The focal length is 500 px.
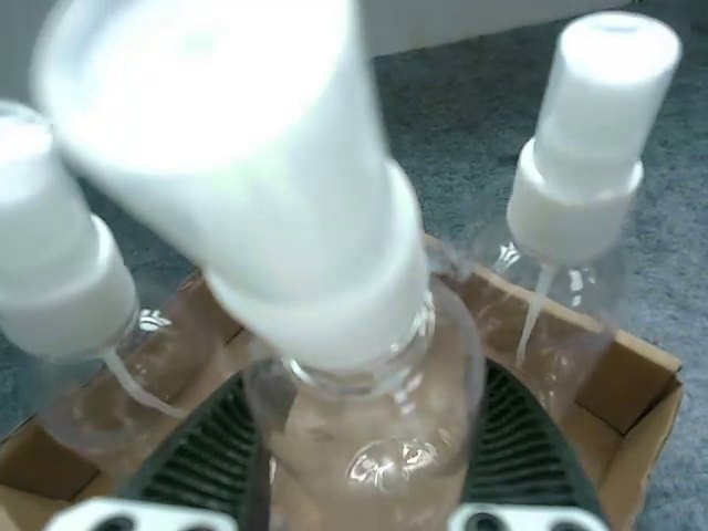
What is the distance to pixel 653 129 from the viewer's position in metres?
0.286

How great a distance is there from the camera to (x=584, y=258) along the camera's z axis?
10.3 cm

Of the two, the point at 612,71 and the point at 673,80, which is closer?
the point at 612,71

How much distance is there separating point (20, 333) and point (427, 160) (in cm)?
22.6

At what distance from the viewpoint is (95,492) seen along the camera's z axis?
177 millimetres

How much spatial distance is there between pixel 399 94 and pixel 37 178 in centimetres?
27.8

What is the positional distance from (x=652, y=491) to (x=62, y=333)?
7.20 inches

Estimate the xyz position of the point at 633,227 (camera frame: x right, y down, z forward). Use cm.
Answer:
(12.8, -1.9, 24.2)

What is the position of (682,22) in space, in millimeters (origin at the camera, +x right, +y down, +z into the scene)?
(226, -175, 357)

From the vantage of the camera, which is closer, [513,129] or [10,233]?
[10,233]

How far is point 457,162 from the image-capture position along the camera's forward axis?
0.917ft

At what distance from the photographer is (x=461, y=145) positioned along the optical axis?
288 millimetres

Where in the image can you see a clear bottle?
[371,426]

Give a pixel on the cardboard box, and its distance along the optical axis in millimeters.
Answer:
(636, 404), 167 millimeters

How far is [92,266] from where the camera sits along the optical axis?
0.293 ft

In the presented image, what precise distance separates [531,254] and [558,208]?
0.016 metres

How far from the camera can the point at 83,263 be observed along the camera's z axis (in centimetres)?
8.7

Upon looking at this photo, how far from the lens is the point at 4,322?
8.9cm
